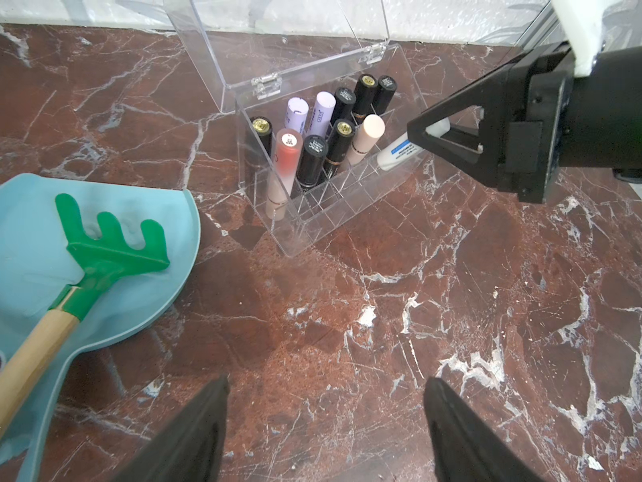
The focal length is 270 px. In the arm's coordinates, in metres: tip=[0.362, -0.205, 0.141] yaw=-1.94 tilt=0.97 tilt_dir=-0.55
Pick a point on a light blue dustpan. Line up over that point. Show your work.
Light blue dustpan: at (9, 265)
Going straight down, the gripper lands at: (280, 390)
Gap right in the image ≈ -0.199 m
Gap up in the image ≈ 0.074 m
Image right, in the arm's axes = (cos(yaw), sin(yaw)) = (cos(-1.94), sin(-1.94)) = (-0.361, -0.933)
Image up, in the arm's axes = (-sin(yaw), cos(yaw)) = (0.933, -0.361)
Move = gap right · image right + gap up · image up = -0.199 · (-0.361, -0.933) + 0.074 · (0.933, -0.361) = (0.141, 0.159) m
Goal = tip + move = (0.362, -0.205) + (0.141, 0.159) = (0.503, -0.046) m
Length of the move = √(0.141² + 0.159²) = 0.213 m
Lined up to begin with (within 0.02 m)? 0.213 ≥ 0.02, so no
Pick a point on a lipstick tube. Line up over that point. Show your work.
Lipstick tube: at (370, 133)
Going straight down, the gripper lands at: (280, 390)
Gap right in the image ≈ 0.049 m
Gap up in the image ≈ 0.175 m
Image right, in the arm's axes = (cos(yaw), sin(yaw)) = (cos(-1.94), sin(-1.94)) = (-0.361, -0.933)
Image up, in the arm's axes = (-sin(yaw), cos(yaw)) = (0.933, -0.361)
Move = gap right · image right + gap up · image up = 0.049 · (-0.361, -0.933) + 0.175 · (0.933, -0.361) = (0.146, -0.109) m
Goal = tip + move = (0.362, -0.205) + (0.146, -0.109) = (0.508, -0.314) m
Length of the move = √(0.146² + (-0.109)²) = 0.182 m
Lined up to begin with (within 0.02 m)? 0.182 ≥ 0.02, so no
